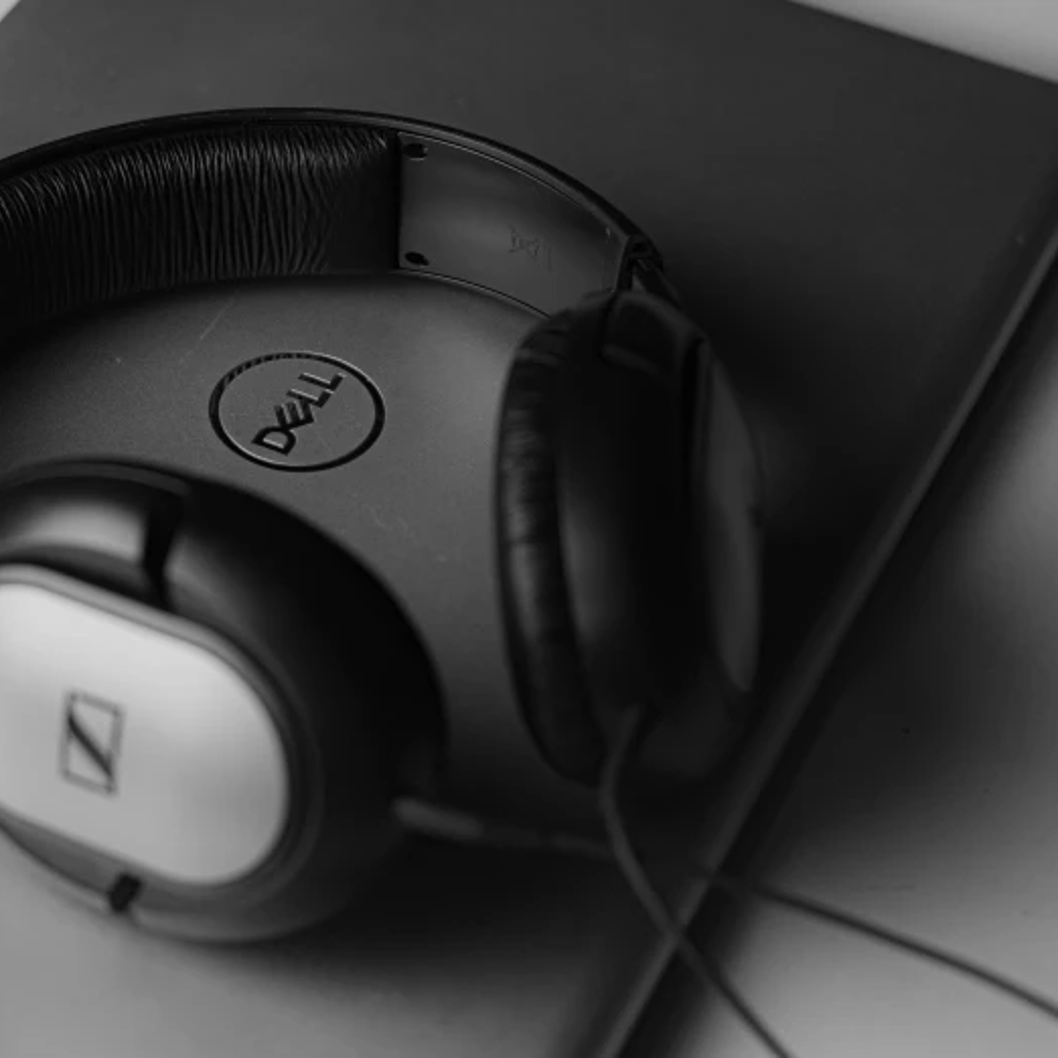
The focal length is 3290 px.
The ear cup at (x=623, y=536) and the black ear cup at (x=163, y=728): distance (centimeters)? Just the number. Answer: 8.5
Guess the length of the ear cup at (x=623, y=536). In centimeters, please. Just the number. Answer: 8.2
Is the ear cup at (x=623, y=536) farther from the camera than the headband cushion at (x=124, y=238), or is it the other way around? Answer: headband cushion
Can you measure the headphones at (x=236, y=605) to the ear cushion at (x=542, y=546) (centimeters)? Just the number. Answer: 5.7
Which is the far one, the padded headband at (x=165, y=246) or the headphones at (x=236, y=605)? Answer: padded headband
